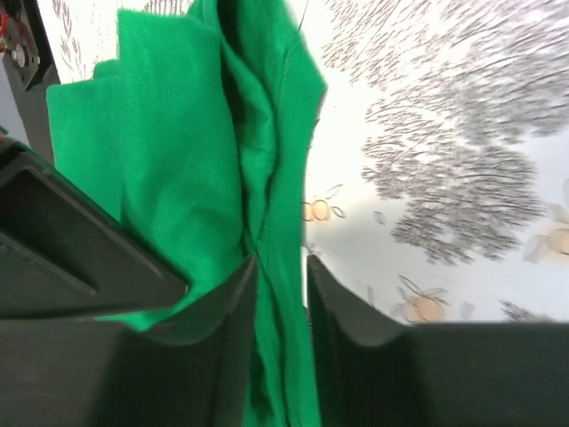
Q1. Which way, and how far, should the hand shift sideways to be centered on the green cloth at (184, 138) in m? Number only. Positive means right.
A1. -0.040

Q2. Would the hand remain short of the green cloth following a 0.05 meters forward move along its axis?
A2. No.

